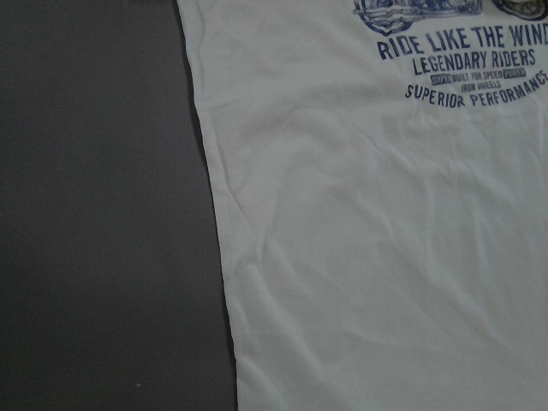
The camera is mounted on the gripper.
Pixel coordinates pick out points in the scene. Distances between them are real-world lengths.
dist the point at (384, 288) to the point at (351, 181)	7.3 cm
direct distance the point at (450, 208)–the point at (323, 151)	9.6 cm
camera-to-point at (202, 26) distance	26.7 cm
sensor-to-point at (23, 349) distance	21.6 cm
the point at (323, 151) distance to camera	26.4 cm
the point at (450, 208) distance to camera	27.2 cm
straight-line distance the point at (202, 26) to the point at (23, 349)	22.4 cm
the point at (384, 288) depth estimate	25.7 cm
